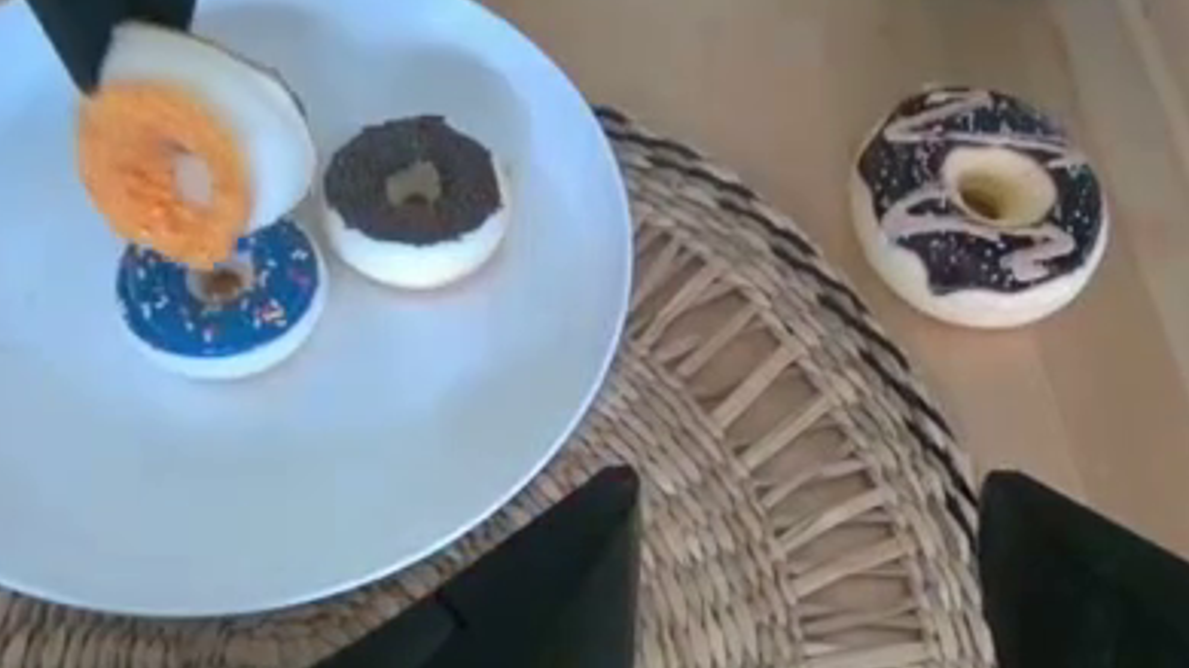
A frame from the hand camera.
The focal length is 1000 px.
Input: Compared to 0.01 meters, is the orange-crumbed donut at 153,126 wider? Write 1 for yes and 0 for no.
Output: 1
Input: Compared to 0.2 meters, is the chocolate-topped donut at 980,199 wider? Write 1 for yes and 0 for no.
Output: 0
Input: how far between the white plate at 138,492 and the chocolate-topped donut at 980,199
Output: around 0.25 meters
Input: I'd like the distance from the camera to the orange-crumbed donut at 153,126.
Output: around 0.19 meters
